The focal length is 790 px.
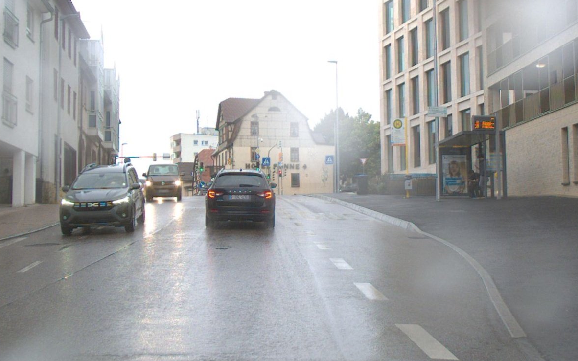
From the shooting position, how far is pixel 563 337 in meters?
7.39

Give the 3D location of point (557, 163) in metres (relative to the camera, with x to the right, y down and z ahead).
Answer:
(10.84, -0.67, 31.84)

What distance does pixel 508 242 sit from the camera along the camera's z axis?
16350 mm

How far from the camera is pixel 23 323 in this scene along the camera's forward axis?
802 cm

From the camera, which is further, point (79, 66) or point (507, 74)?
point (79, 66)

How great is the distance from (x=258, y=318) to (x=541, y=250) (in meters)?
8.05

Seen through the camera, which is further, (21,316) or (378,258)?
(378,258)

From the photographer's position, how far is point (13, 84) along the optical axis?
28492 millimetres

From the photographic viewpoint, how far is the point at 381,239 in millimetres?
17431

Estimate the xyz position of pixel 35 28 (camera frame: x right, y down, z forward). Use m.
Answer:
(-10.21, -5.86, 31.79)

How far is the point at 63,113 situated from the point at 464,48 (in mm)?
29559

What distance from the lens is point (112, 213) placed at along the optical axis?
19358 mm

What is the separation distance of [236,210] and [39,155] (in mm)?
15942

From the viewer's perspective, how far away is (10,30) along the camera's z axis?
28.1 meters

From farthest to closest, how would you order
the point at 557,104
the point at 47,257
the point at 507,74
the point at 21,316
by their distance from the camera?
the point at 507,74 > the point at 557,104 > the point at 47,257 > the point at 21,316

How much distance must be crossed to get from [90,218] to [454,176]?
70.5 feet

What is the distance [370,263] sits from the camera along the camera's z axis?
1327cm

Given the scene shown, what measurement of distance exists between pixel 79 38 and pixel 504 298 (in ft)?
121

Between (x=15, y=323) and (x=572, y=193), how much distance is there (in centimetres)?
2637

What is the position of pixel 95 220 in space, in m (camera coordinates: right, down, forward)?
(-4.76, 0.94, 19.48)

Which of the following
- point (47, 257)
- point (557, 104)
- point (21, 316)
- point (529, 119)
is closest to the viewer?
point (21, 316)

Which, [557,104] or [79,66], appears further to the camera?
[79,66]

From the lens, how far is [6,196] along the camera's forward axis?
3371 centimetres
